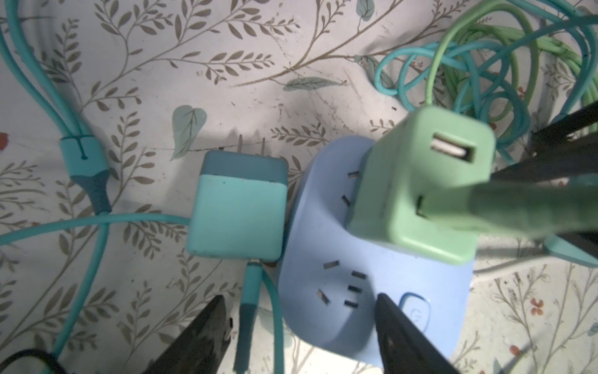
Input: So how far away from us is the surface at x=254, y=50 in this picture? Roughly is fine.
Output: 135 millimetres
Input: Is it the surface at x=273, y=189 or the surface at x=195, y=188 that's farther from the camera?
Output: the surface at x=195, y=188
Input: I want to know how far the surface at x=276, y=201 is from the camera. Roughly is fine.
Output: 98 millimetres
Input: Does the surface at x=410, y=69 fall at a range of less than 60 millimetres from the camera? Answer yes or no.
Output: no
